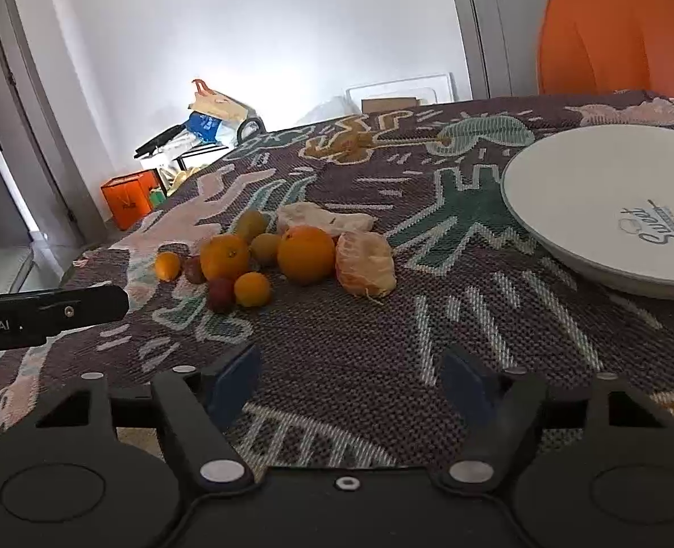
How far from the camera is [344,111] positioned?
5.518 ft

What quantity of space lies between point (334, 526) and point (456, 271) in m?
0.22

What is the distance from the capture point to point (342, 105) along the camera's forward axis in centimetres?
169.6

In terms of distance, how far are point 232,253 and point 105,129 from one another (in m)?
2.64

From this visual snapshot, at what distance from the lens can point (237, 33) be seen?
1.73 metres

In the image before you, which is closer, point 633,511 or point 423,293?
point 633,511

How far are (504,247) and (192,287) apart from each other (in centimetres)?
23.6

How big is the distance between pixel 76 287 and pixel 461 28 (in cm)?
162.2

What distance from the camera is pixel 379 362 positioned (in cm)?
21.7

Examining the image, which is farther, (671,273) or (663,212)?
(663,212)

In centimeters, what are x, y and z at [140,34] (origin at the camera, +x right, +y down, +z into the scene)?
(-107.7, -127.0, 184.9)

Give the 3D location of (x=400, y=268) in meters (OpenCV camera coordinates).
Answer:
(0.042, -0.003, 0.277)

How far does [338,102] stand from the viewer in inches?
66.51

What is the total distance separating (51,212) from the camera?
2577mm

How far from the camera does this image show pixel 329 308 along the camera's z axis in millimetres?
264

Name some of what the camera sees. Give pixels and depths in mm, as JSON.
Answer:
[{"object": "peeled orange", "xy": [366, 263], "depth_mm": 269}, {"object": "white plate", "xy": [642, 206], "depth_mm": 244}]

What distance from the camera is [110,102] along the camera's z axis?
2.19 metres

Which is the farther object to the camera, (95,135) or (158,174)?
(95,135)
